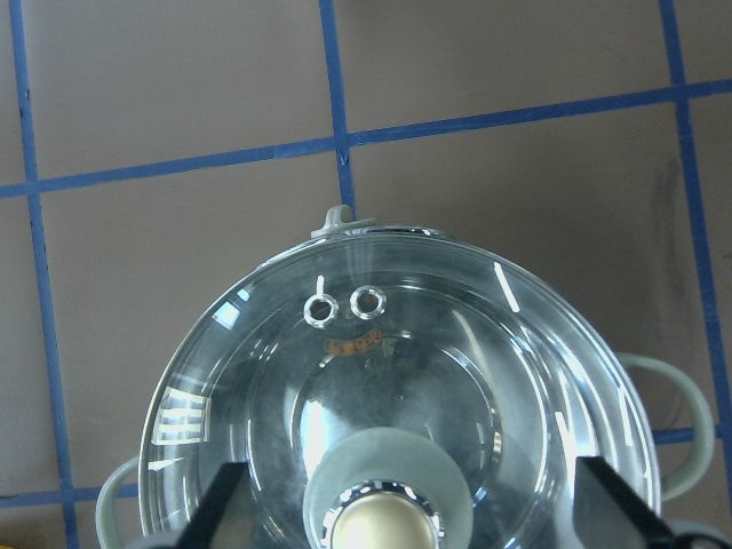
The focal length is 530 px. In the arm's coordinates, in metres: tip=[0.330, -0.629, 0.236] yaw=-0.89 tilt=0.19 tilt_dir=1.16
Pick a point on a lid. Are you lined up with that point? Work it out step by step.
Lid: pixel (382, 363)
Going straight down, the gripper lands at: (411, 428)
Gap right in the picture ≈ -0.020 m
Gap up in the picture ≈ 0.017 m
Picture right, in the arm's axes = (cos(yaw), sin(yaw)) = (cos(-0.89), sin(-0.89)) = (0.629, -0.777)
Picture up, in the arm's axes = (-sin(yaw), cos(yaw)) = (0.777, 0.629)
Move = gap right * picture right + gap up * picture up = -0.020 * (0.629, -0.777) + 0.017 * (0.777, 0.629) = (0.001, 0.026) m
Goal = tip + move = (0.330, -0.629) + (0.001, 0.026) = (0.331, -0.603) m
Distance to move = sqrt(0.001^2 + 0.026^2) = 0.026 m
Lined up (within 0.02 m)? 0.026 >= 0.02, so no
